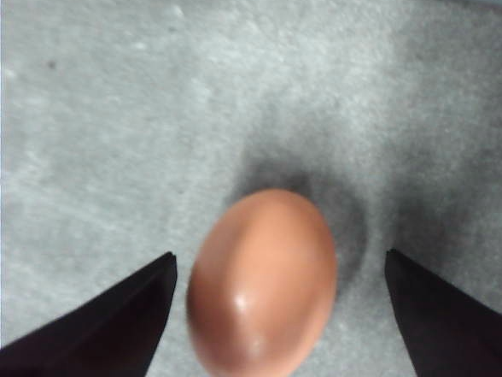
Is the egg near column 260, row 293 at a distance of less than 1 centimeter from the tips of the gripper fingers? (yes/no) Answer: No.
